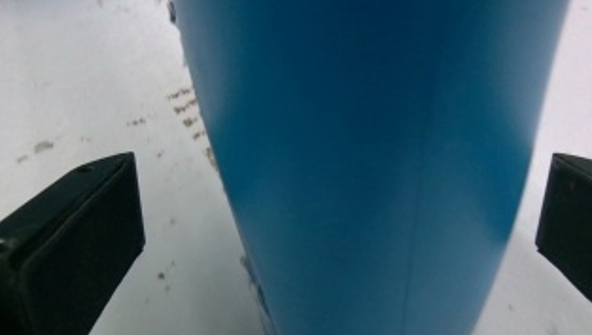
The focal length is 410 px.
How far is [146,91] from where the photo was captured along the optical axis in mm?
211

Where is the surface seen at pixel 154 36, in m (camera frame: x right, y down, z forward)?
(-0.087, -0.080, 0.247)

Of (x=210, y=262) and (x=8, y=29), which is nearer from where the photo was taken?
(x=210, y=262)

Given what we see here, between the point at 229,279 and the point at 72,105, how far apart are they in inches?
5.27

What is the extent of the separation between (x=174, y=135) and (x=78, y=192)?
0.117 metres

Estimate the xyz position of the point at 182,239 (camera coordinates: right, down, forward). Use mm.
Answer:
(-42, 26, 153)

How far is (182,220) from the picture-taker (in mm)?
158

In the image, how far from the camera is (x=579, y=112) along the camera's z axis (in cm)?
17.6

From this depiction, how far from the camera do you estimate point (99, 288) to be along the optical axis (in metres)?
0.076

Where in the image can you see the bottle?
(373, 123)

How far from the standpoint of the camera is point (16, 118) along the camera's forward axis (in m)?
0.206

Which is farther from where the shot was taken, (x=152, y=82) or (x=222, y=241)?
(x=152, y=82)

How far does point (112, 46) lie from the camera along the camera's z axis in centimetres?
24.3

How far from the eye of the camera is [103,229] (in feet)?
0.254

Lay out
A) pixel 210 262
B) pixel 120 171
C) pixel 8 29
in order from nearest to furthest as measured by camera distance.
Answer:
1. pixel 120 171
2. pixel 210 262
3. pixel 8 29

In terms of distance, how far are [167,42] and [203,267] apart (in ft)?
0.500

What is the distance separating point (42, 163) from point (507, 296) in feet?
0.629

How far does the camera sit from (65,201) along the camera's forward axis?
0.071m
